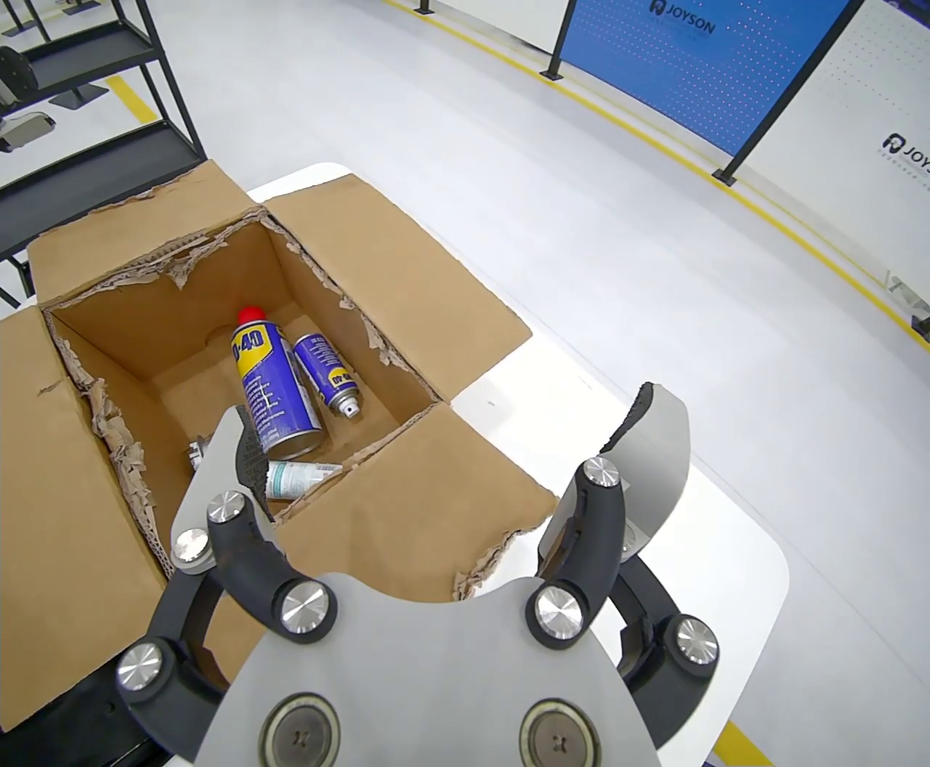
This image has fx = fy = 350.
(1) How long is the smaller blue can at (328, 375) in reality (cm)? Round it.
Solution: 12
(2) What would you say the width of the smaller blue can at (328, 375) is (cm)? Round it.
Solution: 4
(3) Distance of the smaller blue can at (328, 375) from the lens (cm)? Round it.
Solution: 42
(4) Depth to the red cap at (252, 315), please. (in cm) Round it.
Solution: 44
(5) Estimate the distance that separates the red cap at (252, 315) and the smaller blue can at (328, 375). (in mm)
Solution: 128
